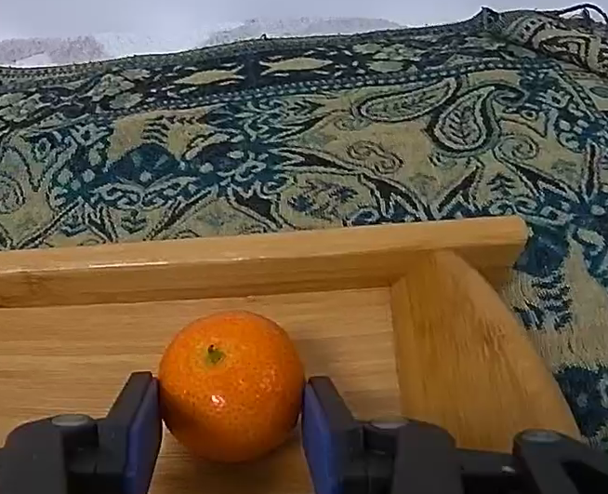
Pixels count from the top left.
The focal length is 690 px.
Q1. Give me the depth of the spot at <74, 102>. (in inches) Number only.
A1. 14.3

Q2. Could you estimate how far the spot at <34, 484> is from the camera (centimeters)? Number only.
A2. 7.7

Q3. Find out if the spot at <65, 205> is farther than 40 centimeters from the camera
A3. no

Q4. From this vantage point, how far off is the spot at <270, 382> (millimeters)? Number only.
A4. 139

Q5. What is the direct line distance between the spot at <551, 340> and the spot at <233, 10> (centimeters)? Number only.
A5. 34.1

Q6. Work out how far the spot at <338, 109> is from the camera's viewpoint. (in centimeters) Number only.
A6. 32.6

